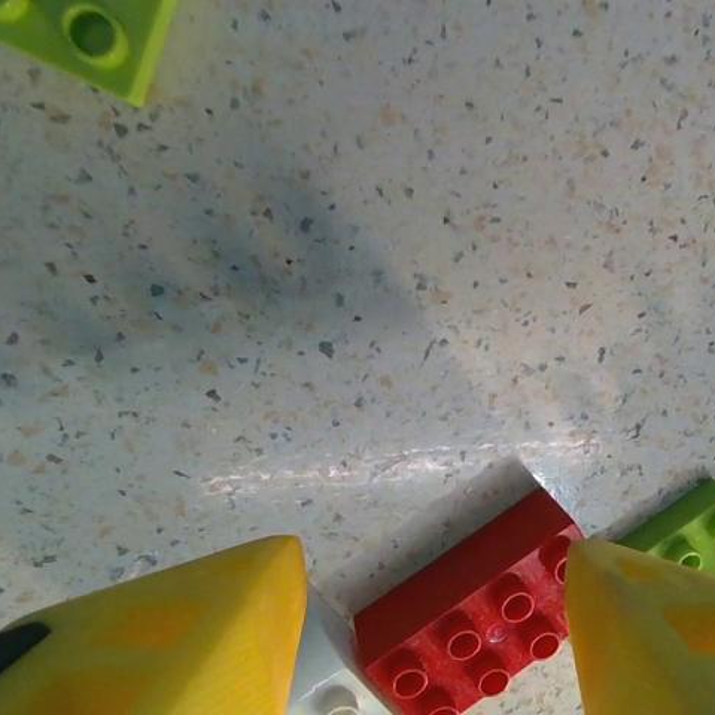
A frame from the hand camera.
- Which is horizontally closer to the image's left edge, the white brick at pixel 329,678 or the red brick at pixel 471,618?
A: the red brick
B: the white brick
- B
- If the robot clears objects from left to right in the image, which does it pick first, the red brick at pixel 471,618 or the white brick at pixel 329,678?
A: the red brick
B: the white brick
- B
